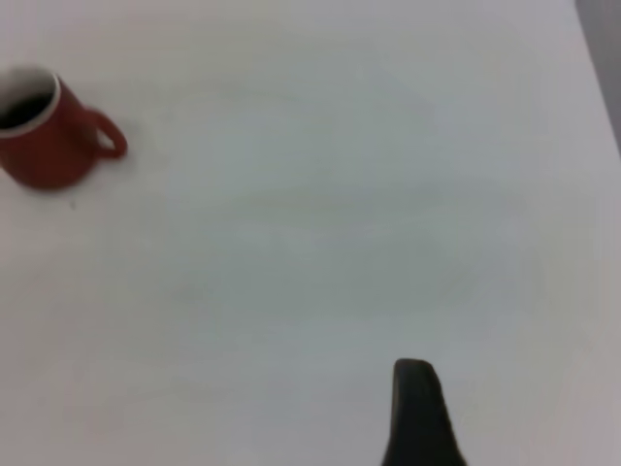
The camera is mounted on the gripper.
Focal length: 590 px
Depth to pixel x=525, y=273, please.

About 20.1 in from the camera.

Can you tell how far pixel x=80, y=137 is from the camera?

Its depth is about 21.6 in.

Relative to pixel x=560, y=448, how far back does pixel x=606, y=264 sit?

Roughly 2.7 in farther from the camera.

Which one's further back, pixel x=565, y=60 or pixel x=530, y=241?

It would be pixel x=565, y=60.

